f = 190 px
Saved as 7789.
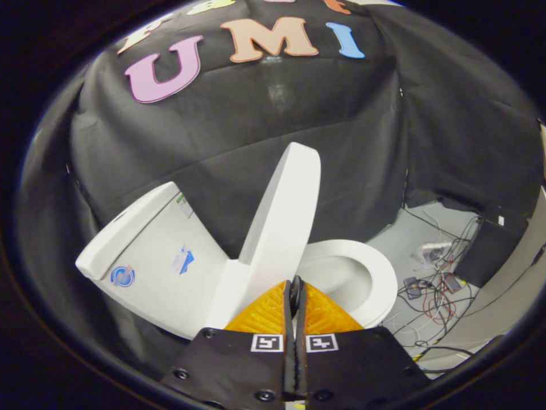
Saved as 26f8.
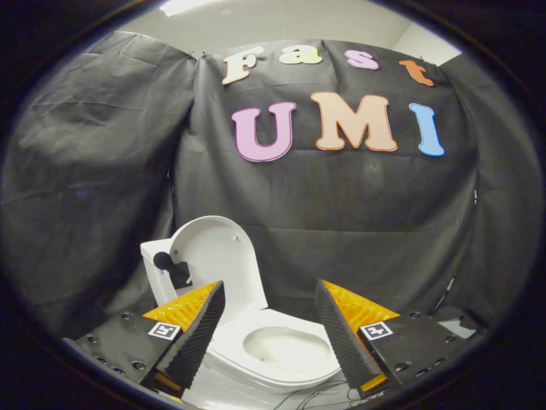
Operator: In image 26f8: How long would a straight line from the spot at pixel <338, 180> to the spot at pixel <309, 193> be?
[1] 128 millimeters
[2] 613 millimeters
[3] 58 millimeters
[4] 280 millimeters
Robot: 1
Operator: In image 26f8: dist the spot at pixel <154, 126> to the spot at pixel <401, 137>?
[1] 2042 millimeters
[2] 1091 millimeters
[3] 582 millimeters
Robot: 2
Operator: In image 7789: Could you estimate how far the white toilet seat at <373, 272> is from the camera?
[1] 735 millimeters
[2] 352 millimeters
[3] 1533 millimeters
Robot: 2
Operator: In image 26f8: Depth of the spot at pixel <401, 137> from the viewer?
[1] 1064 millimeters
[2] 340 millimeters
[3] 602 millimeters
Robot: 3
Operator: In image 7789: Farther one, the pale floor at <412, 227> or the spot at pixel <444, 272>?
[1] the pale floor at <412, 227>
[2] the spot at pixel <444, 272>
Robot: 1
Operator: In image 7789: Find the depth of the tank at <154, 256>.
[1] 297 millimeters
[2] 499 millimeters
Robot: 1
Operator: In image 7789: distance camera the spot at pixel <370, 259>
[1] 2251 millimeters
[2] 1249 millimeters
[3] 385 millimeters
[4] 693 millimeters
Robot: 3
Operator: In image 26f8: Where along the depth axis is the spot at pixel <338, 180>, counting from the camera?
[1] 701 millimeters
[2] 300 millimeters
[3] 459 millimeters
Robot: 1
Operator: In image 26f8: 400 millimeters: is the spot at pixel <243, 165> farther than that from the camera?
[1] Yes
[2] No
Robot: 1
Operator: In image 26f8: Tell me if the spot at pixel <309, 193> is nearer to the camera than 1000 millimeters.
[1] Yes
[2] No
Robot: 1
